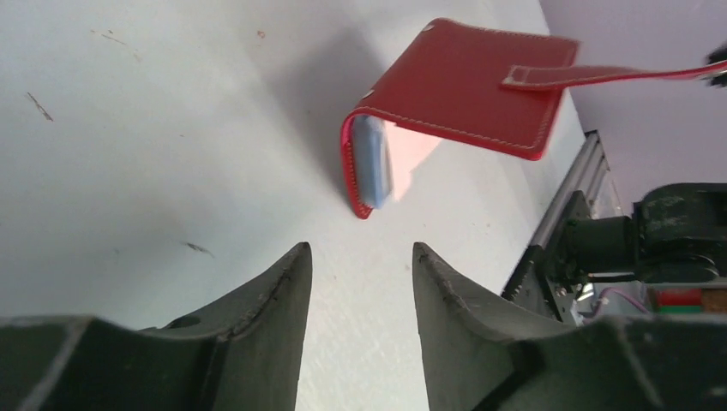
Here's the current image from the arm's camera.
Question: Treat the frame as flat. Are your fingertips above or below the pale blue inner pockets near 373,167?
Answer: below

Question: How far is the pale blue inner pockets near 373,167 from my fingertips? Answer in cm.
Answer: 5.1

